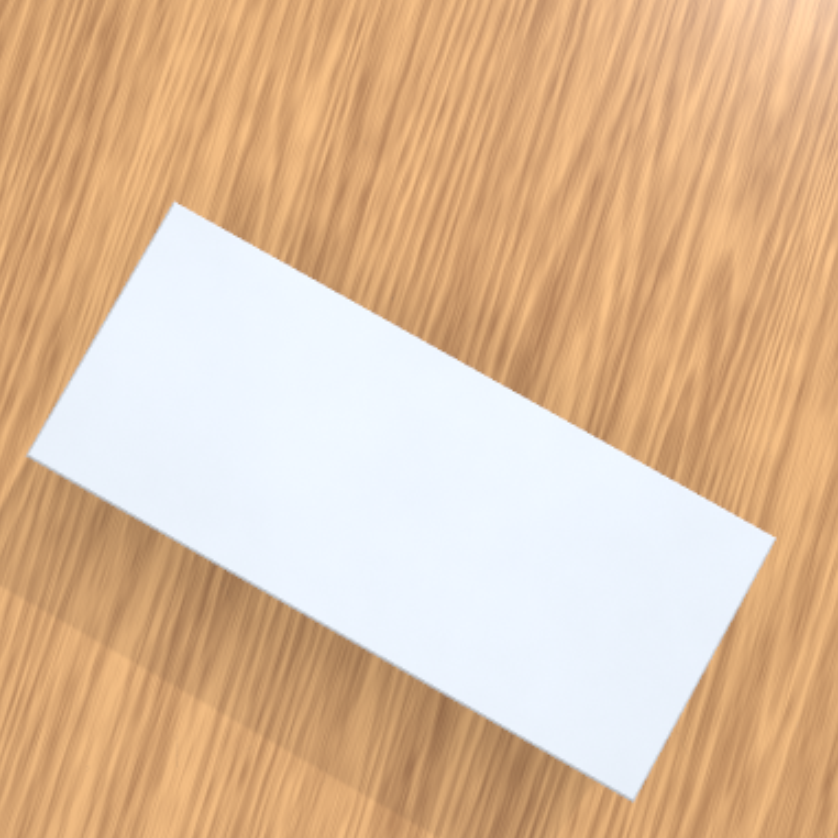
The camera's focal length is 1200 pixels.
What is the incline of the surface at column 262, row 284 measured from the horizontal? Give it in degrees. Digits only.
0

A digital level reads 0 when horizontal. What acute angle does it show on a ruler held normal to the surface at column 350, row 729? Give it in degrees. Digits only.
90

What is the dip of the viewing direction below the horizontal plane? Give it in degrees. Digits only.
84

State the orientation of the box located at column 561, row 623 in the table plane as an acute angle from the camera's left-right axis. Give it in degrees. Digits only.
29

